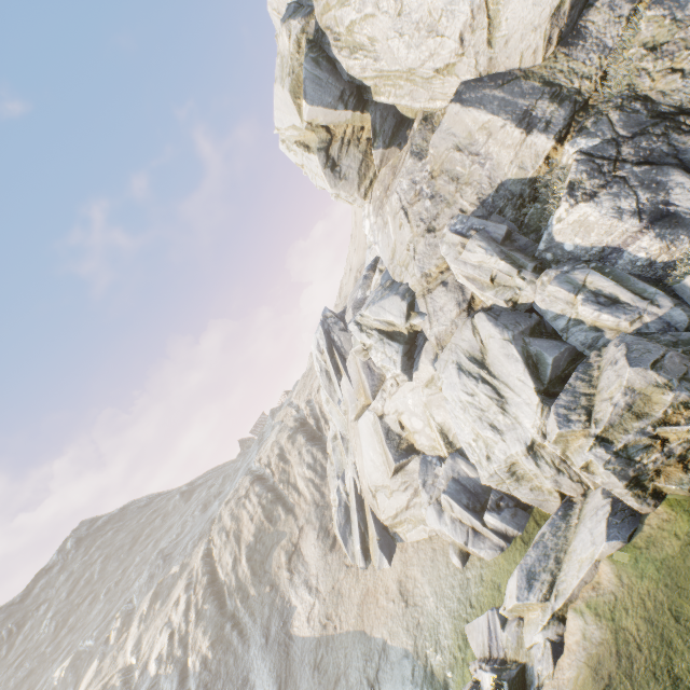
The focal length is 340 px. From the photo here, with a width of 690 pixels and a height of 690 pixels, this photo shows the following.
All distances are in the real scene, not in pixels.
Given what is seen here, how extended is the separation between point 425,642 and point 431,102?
22616mm

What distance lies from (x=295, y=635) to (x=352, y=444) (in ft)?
39.2

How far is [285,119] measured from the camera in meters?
21.2

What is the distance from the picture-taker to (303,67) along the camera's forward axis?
17.1 metres

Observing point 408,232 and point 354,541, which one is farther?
point 354,541

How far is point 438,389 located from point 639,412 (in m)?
8.83

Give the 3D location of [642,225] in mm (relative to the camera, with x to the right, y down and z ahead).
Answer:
(8011, -3213, 9305)

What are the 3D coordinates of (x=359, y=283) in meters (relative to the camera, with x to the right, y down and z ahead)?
(0.99, -4.23, 23.53)

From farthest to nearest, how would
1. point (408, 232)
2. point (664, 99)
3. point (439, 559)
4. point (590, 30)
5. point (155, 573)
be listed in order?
1. point (155, 573)
2. point (408, 232)
3. point (439, 559)
4. point (590, 30)
5. point (664, 99)

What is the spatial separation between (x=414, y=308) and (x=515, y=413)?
7573 millimetres

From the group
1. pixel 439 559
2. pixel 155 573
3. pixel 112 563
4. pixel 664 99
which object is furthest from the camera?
pixel 112 563

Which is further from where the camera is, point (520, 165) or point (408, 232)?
point (408, 232)

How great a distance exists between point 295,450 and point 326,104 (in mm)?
29385

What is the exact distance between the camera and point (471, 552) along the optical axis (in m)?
13.4

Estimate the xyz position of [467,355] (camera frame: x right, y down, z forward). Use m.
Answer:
(4.83, 0.40, 13.62)

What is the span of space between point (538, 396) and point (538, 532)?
170 inches

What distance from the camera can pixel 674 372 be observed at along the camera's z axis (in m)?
7.03

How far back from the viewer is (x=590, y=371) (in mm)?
9102

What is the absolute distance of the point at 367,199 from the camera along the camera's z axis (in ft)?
71.6

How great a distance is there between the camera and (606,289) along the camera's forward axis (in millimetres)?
9672

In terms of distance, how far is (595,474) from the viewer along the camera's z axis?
800 cm

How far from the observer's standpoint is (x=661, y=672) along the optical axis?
5770 millimetres

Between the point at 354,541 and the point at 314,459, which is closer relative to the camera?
the point at 354,541
